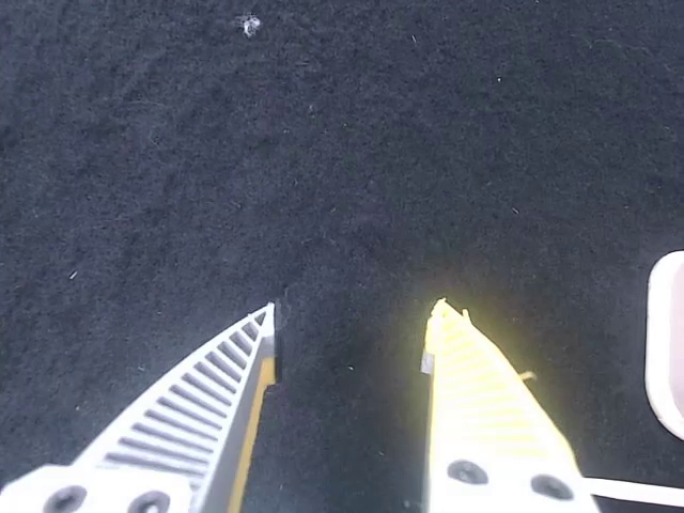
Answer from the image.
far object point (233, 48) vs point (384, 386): point (233, 48)
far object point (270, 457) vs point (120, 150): point (120, 150)
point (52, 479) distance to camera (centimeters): 7.3
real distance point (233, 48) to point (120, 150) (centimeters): 6.4
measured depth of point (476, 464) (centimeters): 7.8
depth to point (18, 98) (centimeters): 18.5
